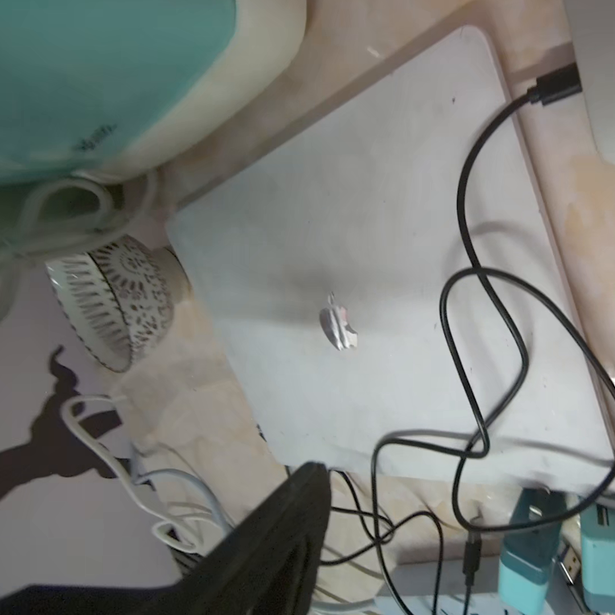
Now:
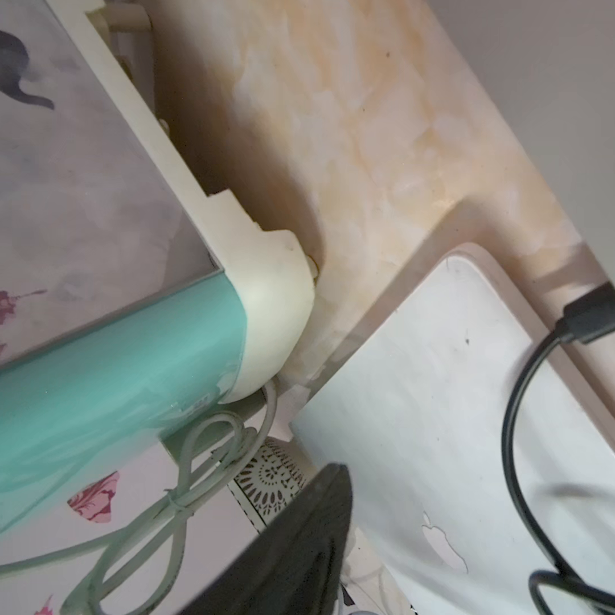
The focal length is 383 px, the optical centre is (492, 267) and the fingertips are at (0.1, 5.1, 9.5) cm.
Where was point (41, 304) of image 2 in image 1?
out of view
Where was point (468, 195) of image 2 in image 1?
out of view
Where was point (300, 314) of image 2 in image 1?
[273, 67]
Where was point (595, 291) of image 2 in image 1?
[562, 68]
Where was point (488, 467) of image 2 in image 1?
[426, 221]
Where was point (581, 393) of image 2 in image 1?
[522, 151]
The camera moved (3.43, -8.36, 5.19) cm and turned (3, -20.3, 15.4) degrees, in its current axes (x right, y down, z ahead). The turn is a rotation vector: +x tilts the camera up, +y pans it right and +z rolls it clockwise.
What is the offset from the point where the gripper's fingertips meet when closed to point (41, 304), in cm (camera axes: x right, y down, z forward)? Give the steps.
Match in image 1: out of view, so can't triangulate
Depth ≈ 12.4 cm
Right of the camera = (x − centre x) × depth ÷ focal length = (41 − 492) × 12.4 ÷ 383 = -14.6 cm
Down from the camera = (y − centre y) × depth ÷ focal length = (304 − 267) × 12.4 ÷ 383 = 1.2 cm
Offset = (right, down, depth) − fingertips = (-14.6, 1.2, 12.4) − (0.1, 5.1, 9.5) = (-14.7, -3.9, 2.9) cm
Between the fingers? no
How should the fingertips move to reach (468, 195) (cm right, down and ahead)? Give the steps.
Match in image 1: out of view, so can't triangulate
Depth ≈ 11.2 cm
Right of the camera = (x − centre x) × depth ÷ focal length = (468 − 492) × 11.2 ÷ 383 = -0.7 cm
Down from the camera = (y − centre y) × depth ÷ focal length = (195 − 267) × 11.2 ÷ 383 = -2.1 cm
Offset = (right, down, depth) − fingertips = (-0.7, -2.1, 11.2) − (0.1, 5.1, 9.5) = (-0.8, -7.2, 1.7) cm
Between the fingers? no
